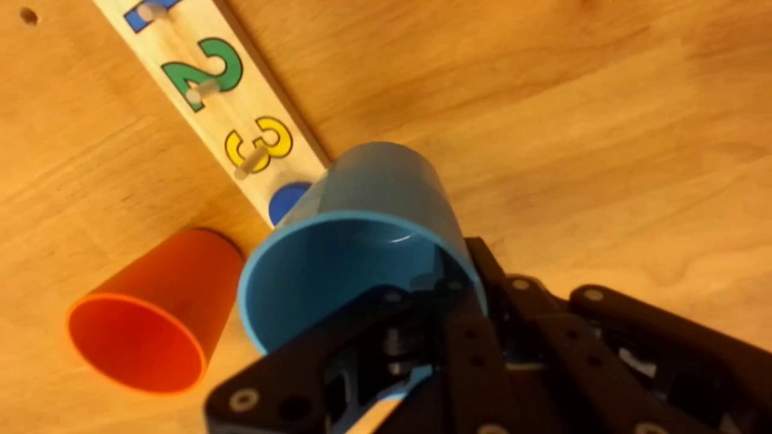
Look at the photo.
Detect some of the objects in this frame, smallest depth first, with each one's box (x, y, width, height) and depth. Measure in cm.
1. wooden number peg board: [94, 0, 233, 224], 22.7 cm
2. orange plastic cup: [67, 230, 177, 164], 29.4 cm

